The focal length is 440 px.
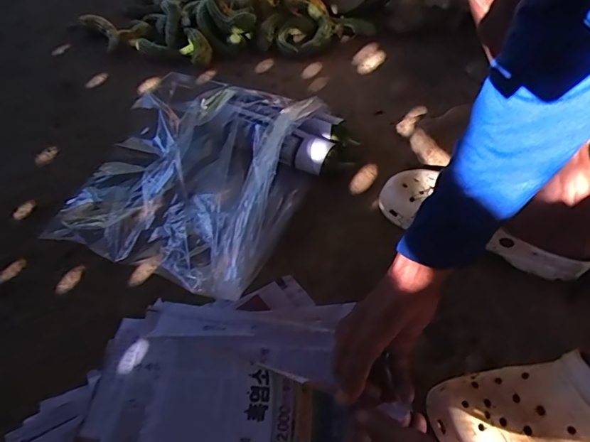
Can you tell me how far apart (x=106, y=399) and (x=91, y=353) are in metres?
0.07

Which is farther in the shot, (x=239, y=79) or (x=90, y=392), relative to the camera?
(x=239, y=79)

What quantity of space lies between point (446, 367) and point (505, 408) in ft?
0.25

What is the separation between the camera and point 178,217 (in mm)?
588

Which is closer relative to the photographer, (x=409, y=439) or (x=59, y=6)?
(x=409, y=439)

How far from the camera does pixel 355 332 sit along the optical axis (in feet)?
1.29

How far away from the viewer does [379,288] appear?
0.40m

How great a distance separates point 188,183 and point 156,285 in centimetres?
15.7

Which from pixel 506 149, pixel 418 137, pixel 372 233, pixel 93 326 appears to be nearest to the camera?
pixel 506 149

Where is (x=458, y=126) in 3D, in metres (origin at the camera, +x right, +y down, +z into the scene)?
(0.249, -0.144, 0.666)

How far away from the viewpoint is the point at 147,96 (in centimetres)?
72.9

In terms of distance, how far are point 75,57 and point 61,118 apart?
171 mm

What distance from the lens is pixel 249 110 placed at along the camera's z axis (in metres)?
0.66

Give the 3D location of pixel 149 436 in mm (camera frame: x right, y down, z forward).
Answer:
(-145, 215, 435)

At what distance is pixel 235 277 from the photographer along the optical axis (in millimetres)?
484

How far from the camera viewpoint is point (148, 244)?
22.26 inches

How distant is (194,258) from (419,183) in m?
0.31

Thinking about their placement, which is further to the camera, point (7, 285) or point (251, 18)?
point (251, 18)

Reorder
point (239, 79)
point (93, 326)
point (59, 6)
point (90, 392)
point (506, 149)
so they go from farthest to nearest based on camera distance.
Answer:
point (59, 6) > point (239, 79) > point (93, 326) > point (90, 392) > point (506, 149)

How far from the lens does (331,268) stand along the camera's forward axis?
555mm

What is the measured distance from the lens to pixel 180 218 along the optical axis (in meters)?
0.58

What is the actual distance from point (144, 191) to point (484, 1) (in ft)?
1.56

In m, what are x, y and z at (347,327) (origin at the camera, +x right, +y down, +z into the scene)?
(0.049, 0.100, 0.408)
